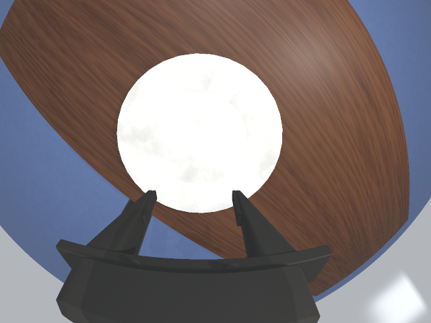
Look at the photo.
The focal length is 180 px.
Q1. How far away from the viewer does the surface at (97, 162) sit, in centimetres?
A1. 28.3 cm

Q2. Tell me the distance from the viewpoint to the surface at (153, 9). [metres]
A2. 0.189 m

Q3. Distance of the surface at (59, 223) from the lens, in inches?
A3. 58.3 in

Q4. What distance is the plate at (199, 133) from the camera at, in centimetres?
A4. 26.8 cm

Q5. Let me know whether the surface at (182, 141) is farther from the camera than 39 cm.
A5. no

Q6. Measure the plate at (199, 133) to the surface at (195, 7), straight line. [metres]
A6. 0.195 m

